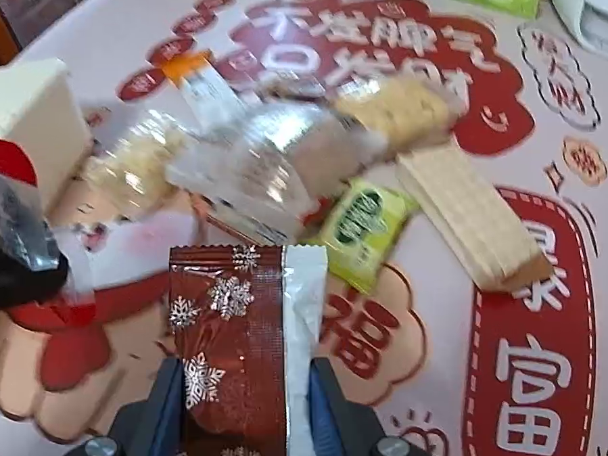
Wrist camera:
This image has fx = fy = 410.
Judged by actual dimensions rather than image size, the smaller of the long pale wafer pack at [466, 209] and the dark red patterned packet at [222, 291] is the dark red patterned packet.
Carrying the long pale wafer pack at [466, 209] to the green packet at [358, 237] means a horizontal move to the left in the frame.
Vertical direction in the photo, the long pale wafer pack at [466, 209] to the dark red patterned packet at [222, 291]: down.
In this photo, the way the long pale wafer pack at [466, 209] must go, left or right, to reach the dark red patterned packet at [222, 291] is left.
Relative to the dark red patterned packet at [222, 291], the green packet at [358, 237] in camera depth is farther.
